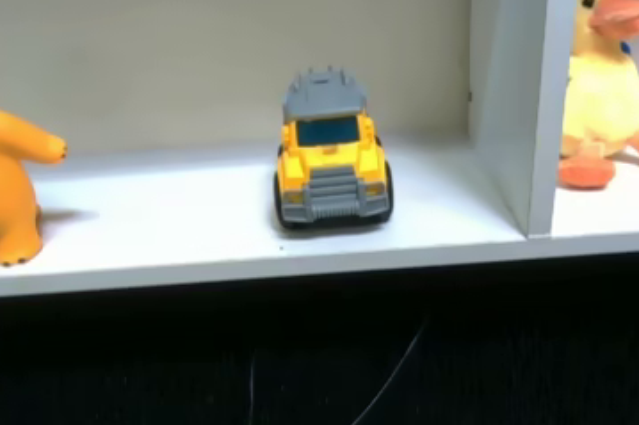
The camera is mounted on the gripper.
The real width of the yellow truck is roughly 5.5 cm.
